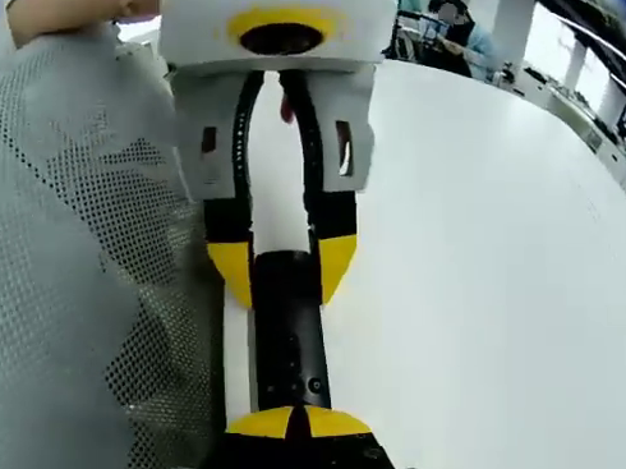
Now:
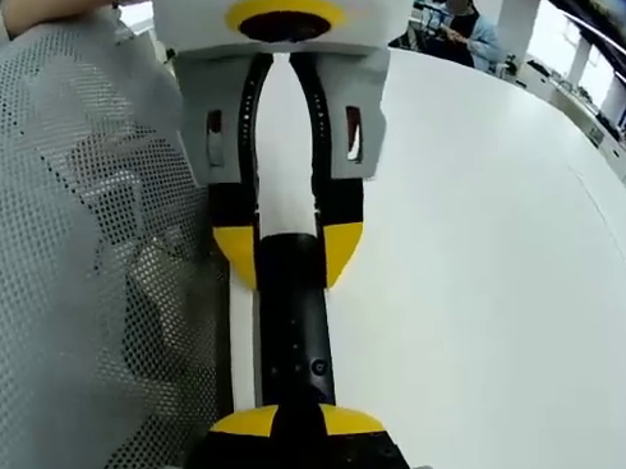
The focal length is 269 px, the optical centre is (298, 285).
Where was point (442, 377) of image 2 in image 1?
[439, 390]
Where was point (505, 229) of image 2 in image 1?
[502, 239]
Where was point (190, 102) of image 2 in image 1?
[183, 118]
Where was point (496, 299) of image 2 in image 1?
[493, 310]
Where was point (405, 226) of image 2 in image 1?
[401, 239]
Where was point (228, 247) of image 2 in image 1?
[222, 264]
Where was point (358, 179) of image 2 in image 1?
[350, 192]
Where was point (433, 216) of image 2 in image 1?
[429, 228]
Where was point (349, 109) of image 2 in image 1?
[339, 123]
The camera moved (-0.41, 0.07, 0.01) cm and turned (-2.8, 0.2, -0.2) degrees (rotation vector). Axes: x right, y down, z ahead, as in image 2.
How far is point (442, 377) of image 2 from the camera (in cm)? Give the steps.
Same point in image 1: (439, 390)
Lens distortion: too large to triangulate
Depth ~ 14.7 cm
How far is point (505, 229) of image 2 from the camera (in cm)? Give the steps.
Same point in image 1: (502, 239)
Lens distortion: too large to triangulate
Depth ~ 19.7 cm
